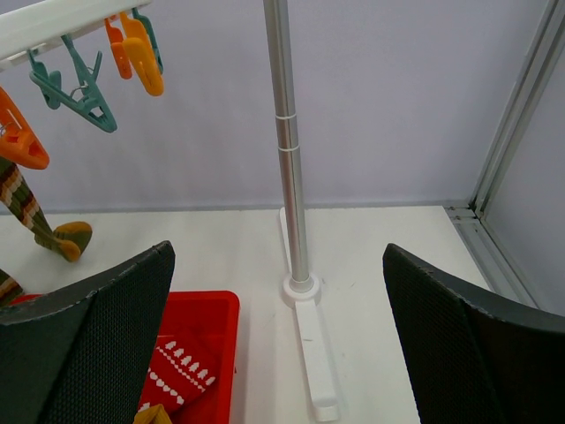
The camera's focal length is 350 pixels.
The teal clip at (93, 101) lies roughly 18.0 centimeters from the fingertips.
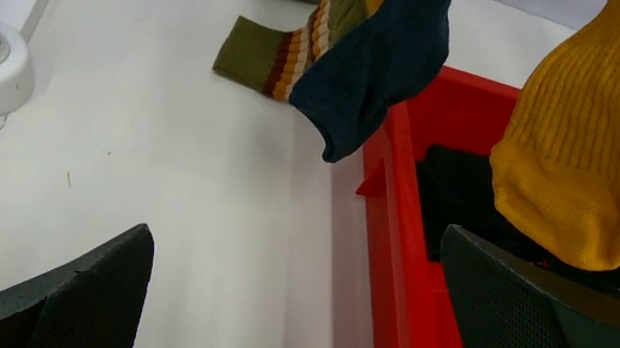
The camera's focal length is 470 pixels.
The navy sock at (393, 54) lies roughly 10.4 centimeters from the fingertips.
